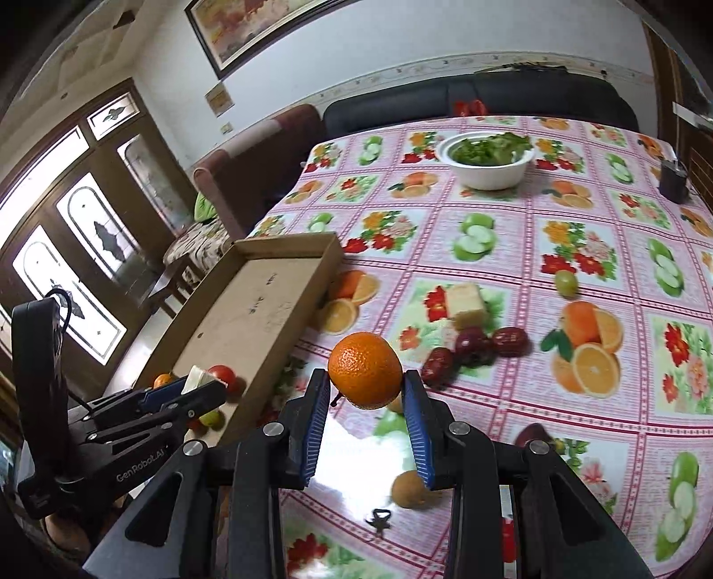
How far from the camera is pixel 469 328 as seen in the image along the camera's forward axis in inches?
7.79

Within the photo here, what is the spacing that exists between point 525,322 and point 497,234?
122mm

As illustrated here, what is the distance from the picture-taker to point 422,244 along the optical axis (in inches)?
12.20

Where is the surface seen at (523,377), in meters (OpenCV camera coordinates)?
(0.118, 0.052, 0.175)

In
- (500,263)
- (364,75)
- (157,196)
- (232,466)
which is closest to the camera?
(232,466)

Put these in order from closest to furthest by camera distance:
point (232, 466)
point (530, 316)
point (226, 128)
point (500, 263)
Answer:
point (232, 466) < point (530, 316) < point (500, 263) < point (226, 128)

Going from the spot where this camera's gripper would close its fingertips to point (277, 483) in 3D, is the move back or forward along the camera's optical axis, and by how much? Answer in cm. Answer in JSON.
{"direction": "back", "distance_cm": 6.8}

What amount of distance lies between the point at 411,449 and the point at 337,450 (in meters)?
0.056

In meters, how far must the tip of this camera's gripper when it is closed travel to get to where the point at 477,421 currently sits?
0.096

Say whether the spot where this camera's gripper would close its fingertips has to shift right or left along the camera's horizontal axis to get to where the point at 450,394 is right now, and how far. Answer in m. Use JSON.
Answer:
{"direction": "right", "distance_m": 0.062}

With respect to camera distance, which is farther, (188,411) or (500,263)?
(500,263)

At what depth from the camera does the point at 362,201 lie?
0.428 meters

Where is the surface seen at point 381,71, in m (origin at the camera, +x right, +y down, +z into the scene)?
(0.105, -1.451, 1.226)

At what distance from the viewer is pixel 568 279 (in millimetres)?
191

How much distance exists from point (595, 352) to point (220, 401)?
0.289 m

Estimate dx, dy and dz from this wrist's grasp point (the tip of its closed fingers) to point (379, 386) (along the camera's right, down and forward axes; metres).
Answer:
(0.005, -0.003, -0.018)

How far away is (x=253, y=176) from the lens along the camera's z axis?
4.290 ft

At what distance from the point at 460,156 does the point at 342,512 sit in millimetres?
429

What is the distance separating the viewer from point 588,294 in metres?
0.190

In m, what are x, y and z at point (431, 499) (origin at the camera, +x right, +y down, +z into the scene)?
(0.044, 0.124, 0.142)

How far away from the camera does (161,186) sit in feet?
7.601

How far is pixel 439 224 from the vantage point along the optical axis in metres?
0.321

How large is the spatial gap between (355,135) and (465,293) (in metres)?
0.513

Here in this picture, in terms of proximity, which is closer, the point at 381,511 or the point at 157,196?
the point at 381,511

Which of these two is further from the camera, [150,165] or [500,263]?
[150,165]

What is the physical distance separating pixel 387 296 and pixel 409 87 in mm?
1520

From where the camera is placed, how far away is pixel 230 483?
6.4 cm
